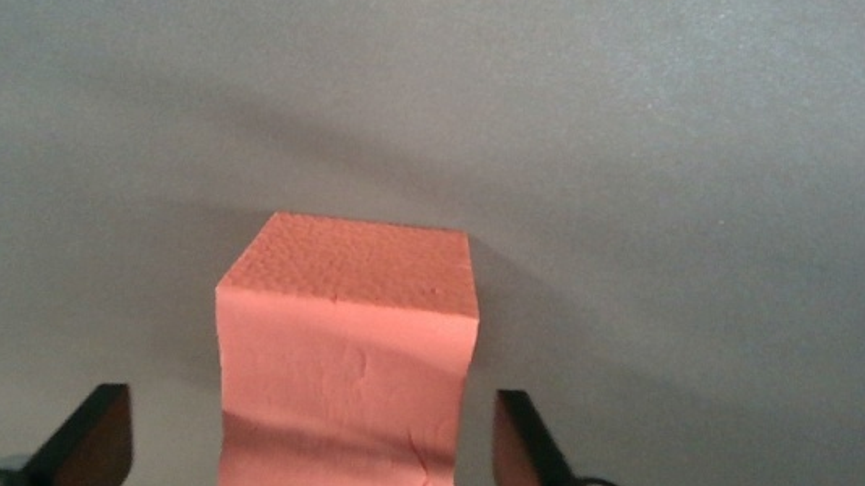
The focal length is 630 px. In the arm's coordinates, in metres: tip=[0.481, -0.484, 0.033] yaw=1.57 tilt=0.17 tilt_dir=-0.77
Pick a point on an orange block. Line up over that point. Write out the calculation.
Orange block: at (345, 376)
Where the gripper would land: (313, 425)
Offset right in the image ≈ 0.012 m
Offset up in the image ≈ 0.025 m
Image right, in the arm's axes = (cos(yaw), sin(yaw)) = (cos(1.57), sin(1.57)) = (0.001, 1.000)
Image up, in the arm's axes = (-sin(yaw), cos(yaw)) = (-1.000, 0.001)
Move = offset right · image right + offset up · image up = 0.012 · (0.001, 1.000) + 0.025 · (-1.000, 0.001) = (-0.025, 0.012) m
Goal = tip + move = (0.481, -0.484) + (-0.025, 0.012) = (0.456, -0.472) m
Length of the move = √((-0.025)² + 0.012²) = 0.028 m
Lined up to begin with (within 0.02 m)? 0.028 ≥ 0.02, so no
